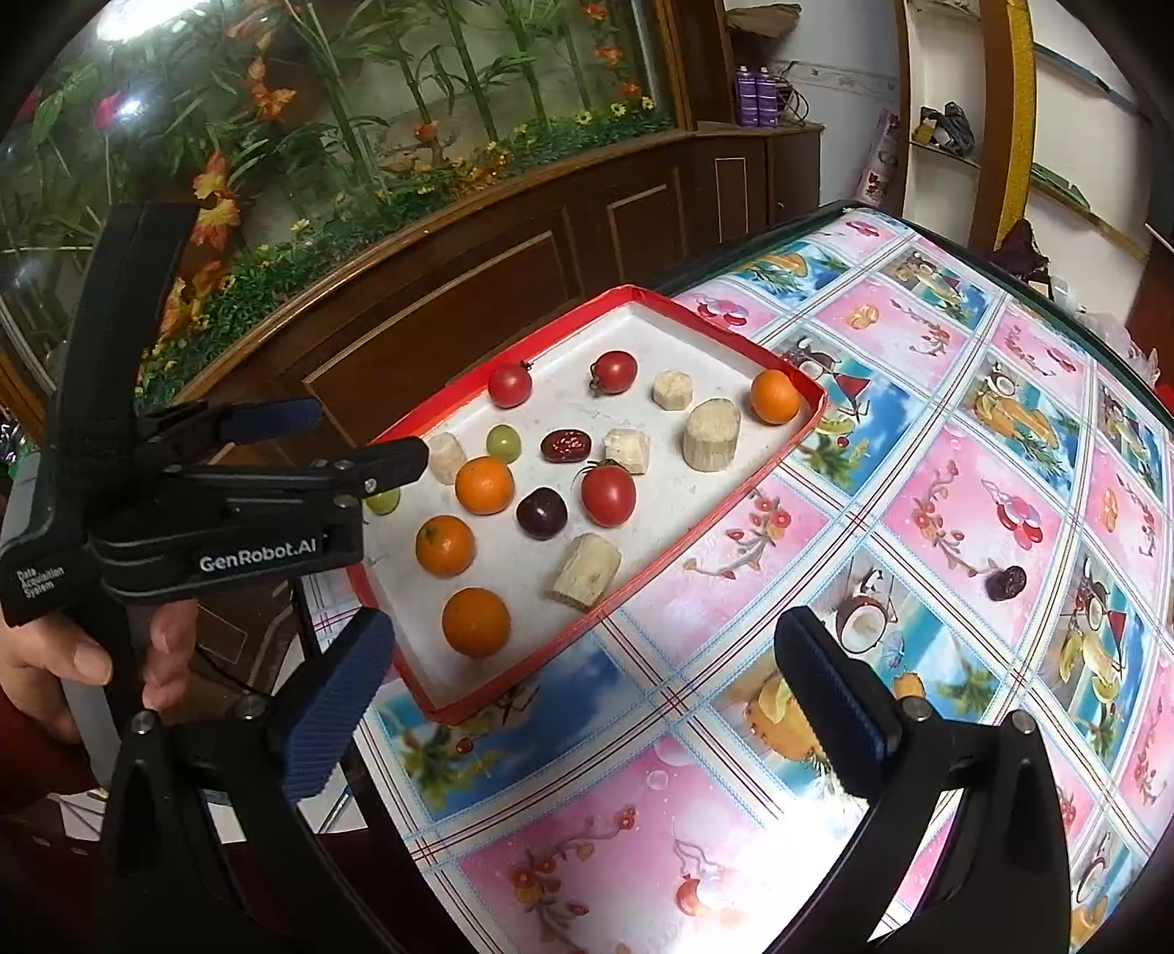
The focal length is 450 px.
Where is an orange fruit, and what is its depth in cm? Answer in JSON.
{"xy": [475, 621], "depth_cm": 20.6}
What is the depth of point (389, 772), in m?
0.18
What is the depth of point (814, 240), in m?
0.40
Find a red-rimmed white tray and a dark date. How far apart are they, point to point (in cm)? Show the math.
Red-rimmed white tray: at (679, 501), depth ~ 25.5 cm
Dark date: at (569, 445), depth ~ 27.9 cm
Offset in the image plane ~ 7.2 cm
Depth offset = 27.9 - 25.5 = 2.4 cm
Total distance = sqrt(offset in the image plane**2 + depth offset**2) = sqrt(7.2**2 + 2.4**2) = 7.6 cm
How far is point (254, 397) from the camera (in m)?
0.73
